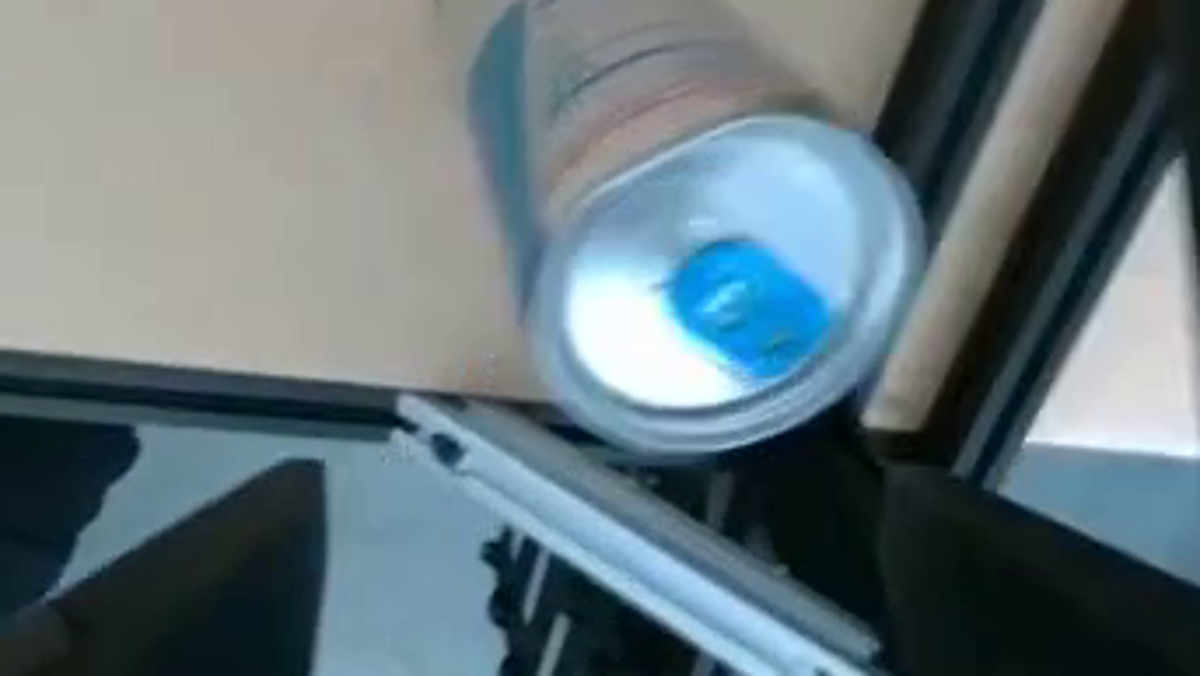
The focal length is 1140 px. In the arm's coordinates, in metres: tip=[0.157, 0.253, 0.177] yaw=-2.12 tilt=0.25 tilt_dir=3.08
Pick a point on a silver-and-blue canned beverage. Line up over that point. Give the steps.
Silver-and-blue canned beverage: at (708, 211)
Going straight down, the gripper lands at: (550, 269)
Gap right in the image ≈ 0.021 m
Gap up in the image ≈ 0.007 m
Image right, in the arm's axes = (cos(yaw), sin(yaw)) = (cos(-2.12), sin(-2.12)) = (-0.522, -0.853)
Image up, in the arm's axes = (-sin(yaw), cos(yaw)) = (0.853, -0.522)
Move = gap right × image right + gap up × image up = 0.021 × (-0.522, -0.853) + 0.007 × (0.853, -0.522) = (-0.005, -0.022) m
Goal = tip + move = (0.157, 0.253) + (-0.005, -0.022) = (0.152, 0.231) m
Length of the move = √((-0.005)² + (-0.022)²) = 0.023 m
Already lined up (within 0.02 m)? 0.023 ≥ 0.02, so no
